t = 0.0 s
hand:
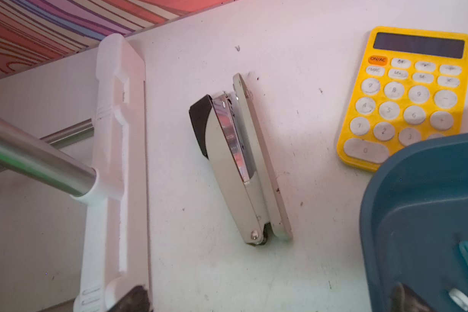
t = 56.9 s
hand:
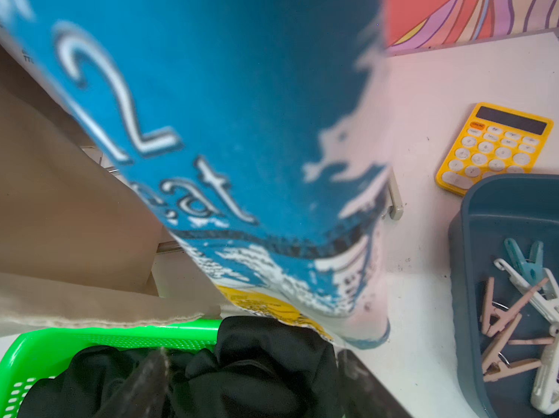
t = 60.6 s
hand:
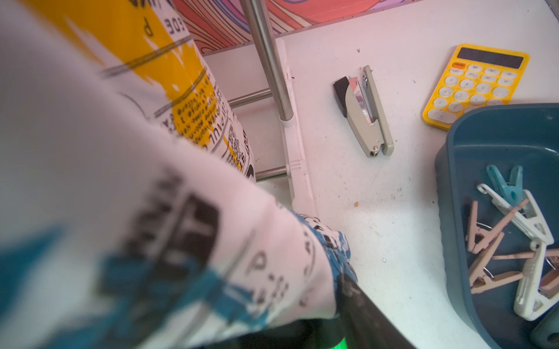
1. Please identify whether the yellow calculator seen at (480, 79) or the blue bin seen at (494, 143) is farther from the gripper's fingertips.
yellow calculator
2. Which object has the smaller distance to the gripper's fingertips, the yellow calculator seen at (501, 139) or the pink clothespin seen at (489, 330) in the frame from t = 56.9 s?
pink clothespin
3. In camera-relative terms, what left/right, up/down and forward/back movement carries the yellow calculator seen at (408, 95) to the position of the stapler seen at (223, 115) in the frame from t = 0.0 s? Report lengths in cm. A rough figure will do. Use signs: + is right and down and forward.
(-16, 1, 2)
